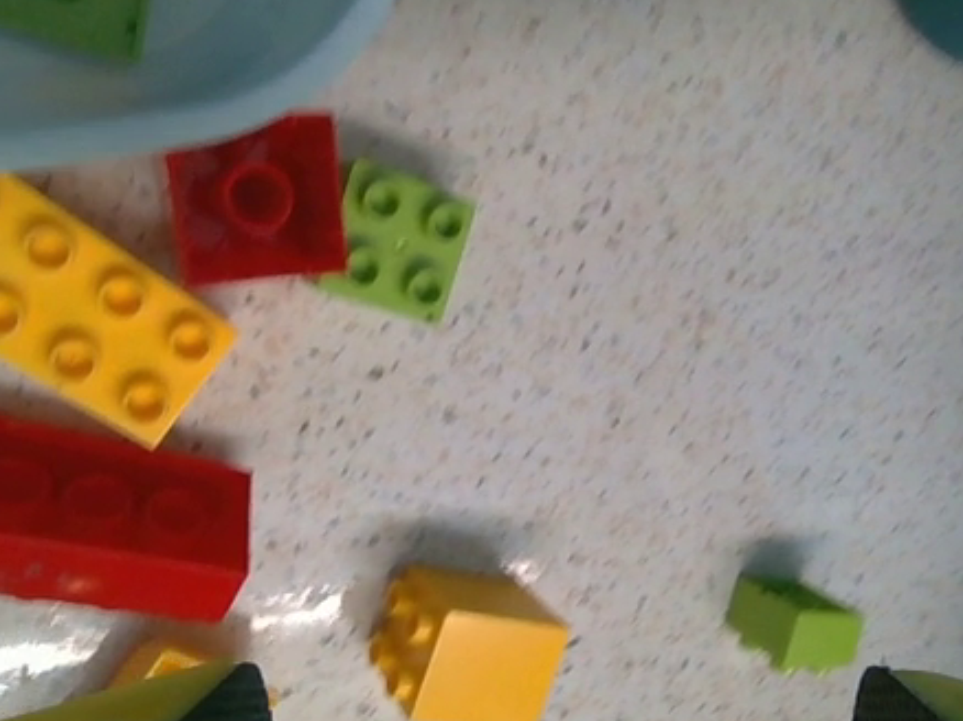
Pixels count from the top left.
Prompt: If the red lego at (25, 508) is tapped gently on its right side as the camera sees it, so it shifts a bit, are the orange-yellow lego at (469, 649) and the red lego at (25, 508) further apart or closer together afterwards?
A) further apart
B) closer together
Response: A

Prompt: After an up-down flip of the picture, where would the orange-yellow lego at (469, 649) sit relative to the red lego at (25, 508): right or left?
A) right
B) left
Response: A

